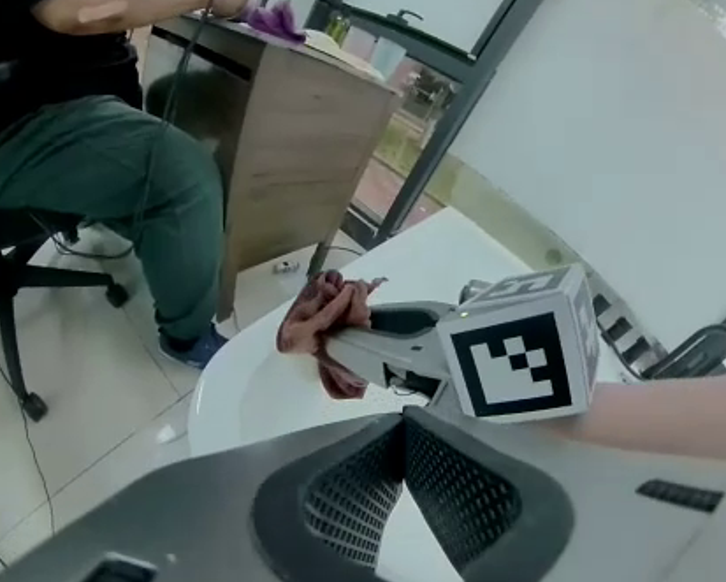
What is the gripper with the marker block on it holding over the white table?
It is holding a crumpled reddish-brown cloth.
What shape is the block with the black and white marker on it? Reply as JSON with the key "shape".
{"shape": "cube"}
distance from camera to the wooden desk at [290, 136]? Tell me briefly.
The distance from the camera to the wooden desk at [290, 136] is 480 millimetres.
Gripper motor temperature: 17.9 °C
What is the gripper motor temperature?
17.9 °C
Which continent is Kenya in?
Africa
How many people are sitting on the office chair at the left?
There is one person sitting on the chair.
